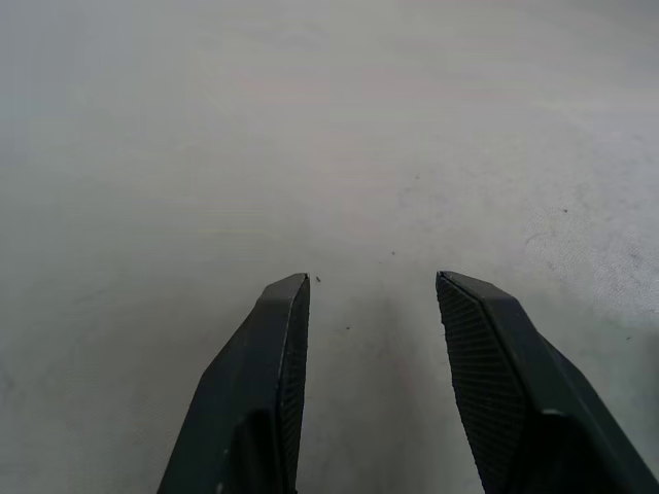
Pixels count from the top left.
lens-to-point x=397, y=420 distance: 97 millimeters.
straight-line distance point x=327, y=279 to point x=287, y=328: 61 millimeters.
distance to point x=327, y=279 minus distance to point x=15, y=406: 34 millimeters.
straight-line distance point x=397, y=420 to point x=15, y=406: 95 millimeters.
